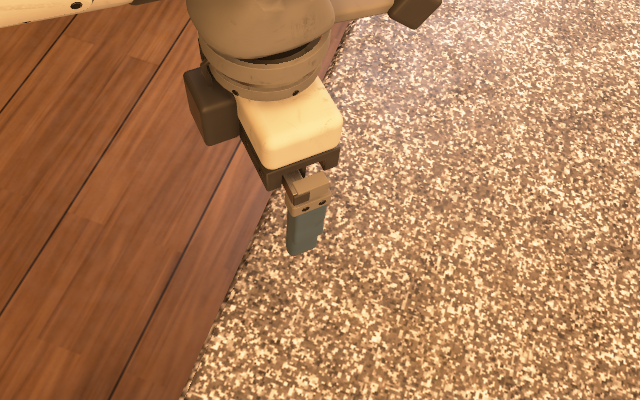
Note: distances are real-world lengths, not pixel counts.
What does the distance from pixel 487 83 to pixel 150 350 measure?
1226 mm

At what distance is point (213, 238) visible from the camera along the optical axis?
5.993 feet

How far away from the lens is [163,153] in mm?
1960

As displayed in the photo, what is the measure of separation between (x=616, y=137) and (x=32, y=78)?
1.91 meters

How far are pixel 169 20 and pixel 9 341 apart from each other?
1.25 meters

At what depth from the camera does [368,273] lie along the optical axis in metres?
0.68

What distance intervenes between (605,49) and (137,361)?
1361mm

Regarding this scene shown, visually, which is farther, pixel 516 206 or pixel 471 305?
pixel 516 206

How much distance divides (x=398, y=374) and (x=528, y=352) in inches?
5.73

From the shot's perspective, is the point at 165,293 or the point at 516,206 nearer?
the point at 516,206

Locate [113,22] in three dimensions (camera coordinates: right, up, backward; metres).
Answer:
(-0.765, 0.658, -2.217)

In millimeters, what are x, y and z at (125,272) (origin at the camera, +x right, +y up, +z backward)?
(-570, -213, -1754)

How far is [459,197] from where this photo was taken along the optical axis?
73.3 cm

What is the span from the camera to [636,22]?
0.91 m

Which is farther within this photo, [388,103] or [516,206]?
[388,103]

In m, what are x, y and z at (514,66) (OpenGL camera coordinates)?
(0.274, 0.188, -0.844)

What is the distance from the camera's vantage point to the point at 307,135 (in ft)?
1.04

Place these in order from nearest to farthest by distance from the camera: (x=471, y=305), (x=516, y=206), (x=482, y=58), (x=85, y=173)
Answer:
(x=471, y=305), (x=516, y=206), (x=482, y=58), (x=85, y=173)

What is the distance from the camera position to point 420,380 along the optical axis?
62.2 cm

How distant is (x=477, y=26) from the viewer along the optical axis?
87.6cm

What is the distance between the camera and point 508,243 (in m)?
0.71

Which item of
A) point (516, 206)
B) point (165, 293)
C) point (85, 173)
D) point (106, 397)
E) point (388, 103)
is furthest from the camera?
point (85, 173)

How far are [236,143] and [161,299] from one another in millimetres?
578
